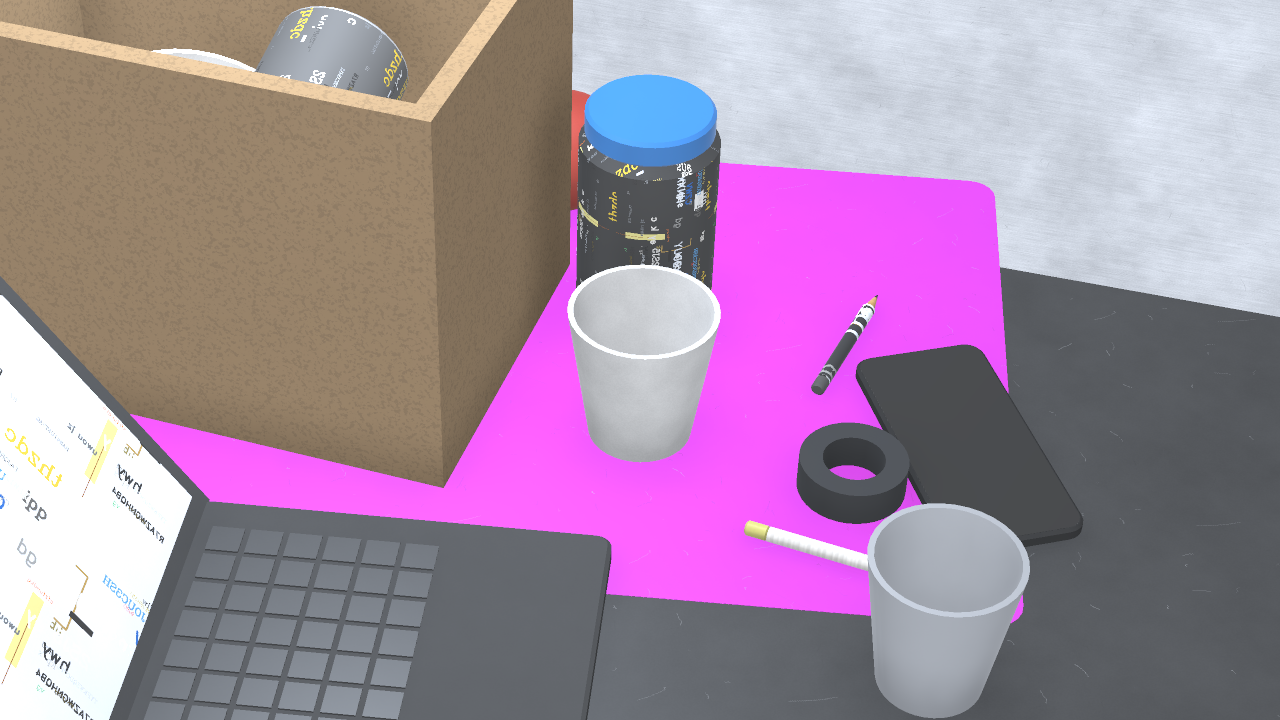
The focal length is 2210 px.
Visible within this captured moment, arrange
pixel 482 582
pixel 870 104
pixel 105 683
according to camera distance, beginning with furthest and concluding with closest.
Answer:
pixel 870 104, pixel 482 582, pixel 105 683

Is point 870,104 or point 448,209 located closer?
point 448,209

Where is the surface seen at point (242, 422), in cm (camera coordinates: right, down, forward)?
(-20.4, 3.2, 113.2)

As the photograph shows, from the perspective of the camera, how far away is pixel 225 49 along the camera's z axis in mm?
1231

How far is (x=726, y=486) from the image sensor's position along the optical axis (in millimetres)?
1125

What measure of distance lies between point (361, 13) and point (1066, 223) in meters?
0.681

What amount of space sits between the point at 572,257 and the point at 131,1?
28.5cm

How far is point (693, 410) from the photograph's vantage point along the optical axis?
1131 mm

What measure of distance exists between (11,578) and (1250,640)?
571 millimetres

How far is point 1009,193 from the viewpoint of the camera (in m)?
1.668

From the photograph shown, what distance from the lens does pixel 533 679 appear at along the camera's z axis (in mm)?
1003

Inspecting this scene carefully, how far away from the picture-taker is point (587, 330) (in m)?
1.134

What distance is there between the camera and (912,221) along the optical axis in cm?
131.0

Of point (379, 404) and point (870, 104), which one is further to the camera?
point (870, 104)

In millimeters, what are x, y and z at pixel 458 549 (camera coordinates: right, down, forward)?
(-88, 92, 1066)

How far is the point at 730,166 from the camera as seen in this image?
1349mm

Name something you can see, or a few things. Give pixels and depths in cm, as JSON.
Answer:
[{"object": "jar", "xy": [648, 178], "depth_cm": 113.3}, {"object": "pen", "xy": [844, 347], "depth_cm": 120.3}]

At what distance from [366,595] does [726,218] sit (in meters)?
0.375
